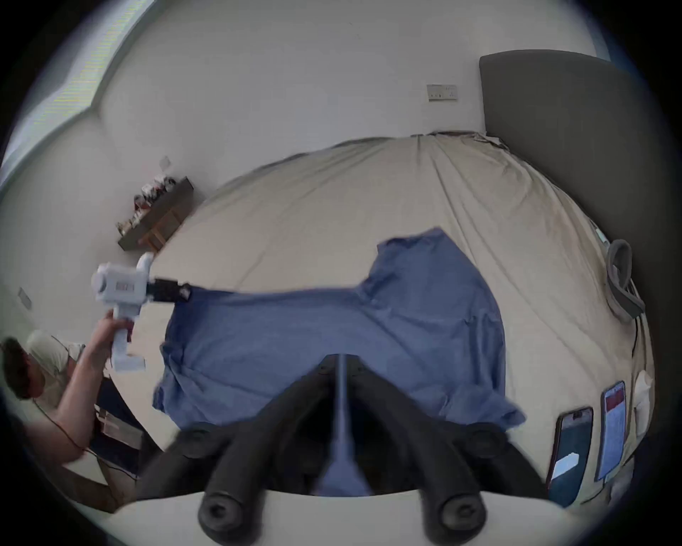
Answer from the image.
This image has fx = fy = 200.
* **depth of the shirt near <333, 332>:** 0.259 m.
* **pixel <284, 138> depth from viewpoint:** 0.964 m.
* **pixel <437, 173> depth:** 0.474 m.
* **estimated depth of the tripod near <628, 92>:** No tripod visible.
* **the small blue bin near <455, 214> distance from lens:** Not found.
